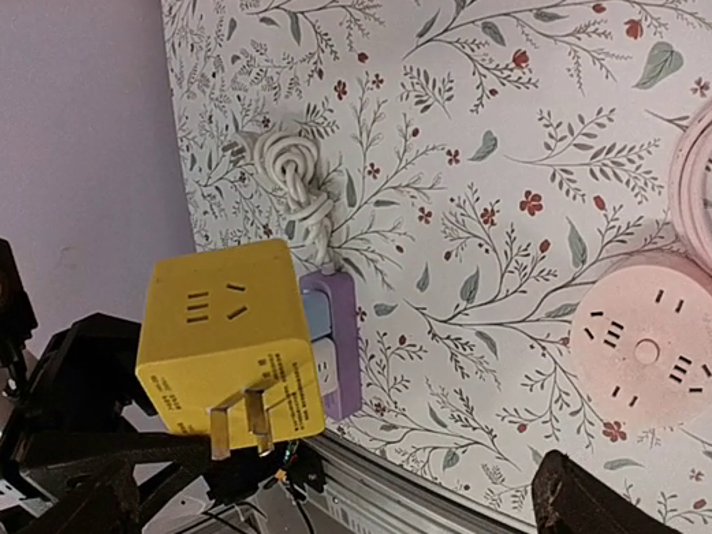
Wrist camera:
Q1. I need to know: is the surface at column 43, row 0 nearer the camera than the surface at column 551, row 51 is?
A1. No

Q2. Find the depth of the surface at column 89, row 156. Measure in cm. Number only.
A2. 62.7

Q3. quick q: the surface at column 548, row 496 farther from cam than the surface at column 597, row 21?
A3. No

Q4. camera distance: the surface at column 499, row 387 less than the surface at column 407, row 362?
A4. Yes

Q5. What's the 3D distance the surface at column 499, row 387 to the surface at column 89, row 156? Measure in cm. Number only.
A5. 65.1

Q6. Now find how far the surface at column 597, row 21 is from the surface at column 551, row 51. Measure in cm. Number only.
A6. 3.6

